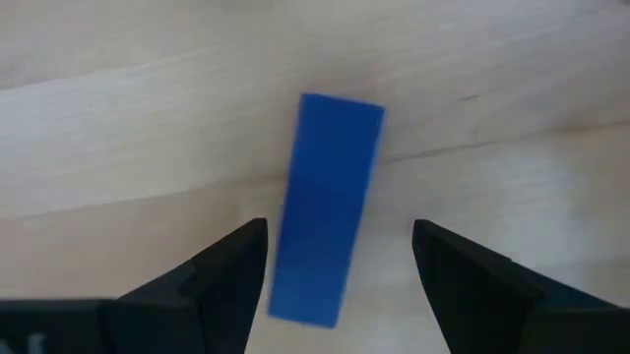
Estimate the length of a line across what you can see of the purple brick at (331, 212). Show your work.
True size ≈ 2.5 cm
Endpoints: (284, 204), (360, 217)
Apparent size = √((360 − 284)² + (217 − 204)²) = 77 px
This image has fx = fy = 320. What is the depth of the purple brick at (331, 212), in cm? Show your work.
Depth = focal length × true size / apparent size = 320 × 2.5 / 77 = 10.4 cm
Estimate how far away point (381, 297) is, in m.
0.128
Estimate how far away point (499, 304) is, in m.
0.064
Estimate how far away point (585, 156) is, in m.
0.109
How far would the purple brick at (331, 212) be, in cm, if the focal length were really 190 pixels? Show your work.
Depth = focal length × true size / apparent size = 190 × 2.5 / 77 = 6.2 cm
